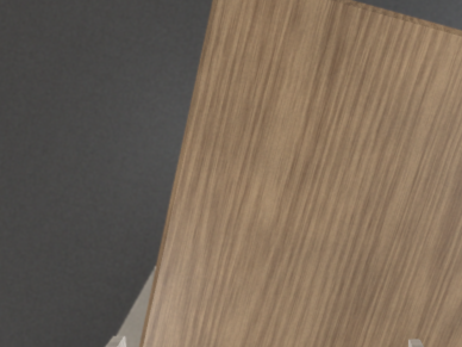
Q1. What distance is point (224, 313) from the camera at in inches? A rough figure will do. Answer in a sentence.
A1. It's roughly 10 inches from the lens.

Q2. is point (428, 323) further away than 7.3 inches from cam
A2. Yep

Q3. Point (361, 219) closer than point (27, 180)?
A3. Yep

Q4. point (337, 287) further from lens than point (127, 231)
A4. Nope

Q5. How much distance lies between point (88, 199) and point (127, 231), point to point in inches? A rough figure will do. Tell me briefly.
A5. Roughly 4 inches.

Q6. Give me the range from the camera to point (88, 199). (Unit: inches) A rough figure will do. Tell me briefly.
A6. 47 inches from the camera.

